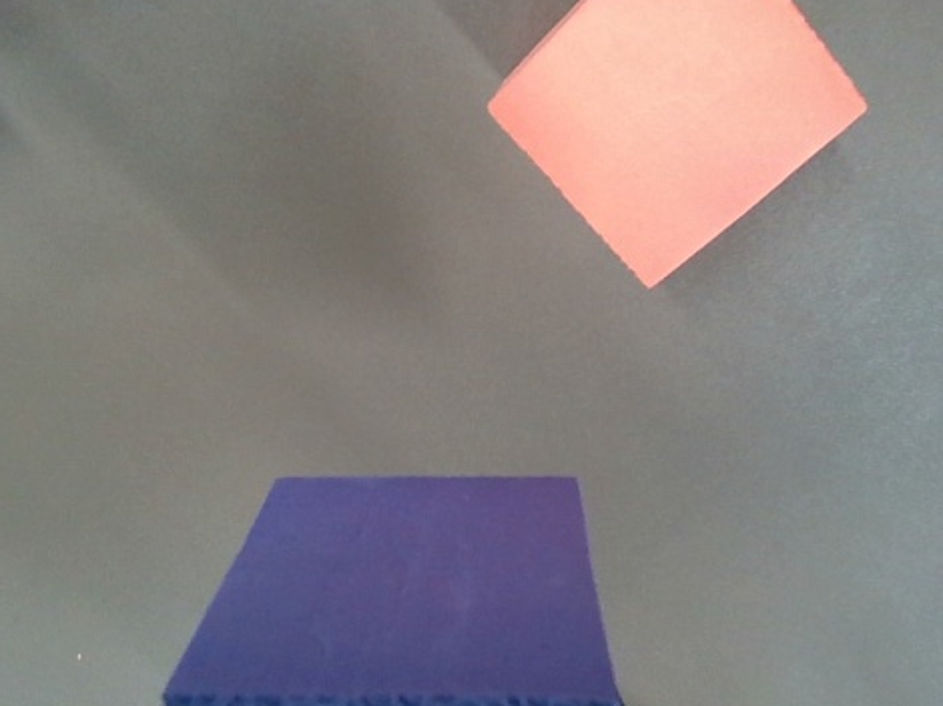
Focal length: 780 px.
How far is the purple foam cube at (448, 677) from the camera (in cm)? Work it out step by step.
True size ≈ 5.8 cm
Edge pixels: (173, 677), (612, 677)
Apparent size = 612 − 173 = 439 px
Distance = focal length × true size / apparent size = 780 × 5.8 / 439 = 10.3 cm
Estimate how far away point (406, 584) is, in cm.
11.9
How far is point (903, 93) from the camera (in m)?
0.219
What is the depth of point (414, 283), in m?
0.266
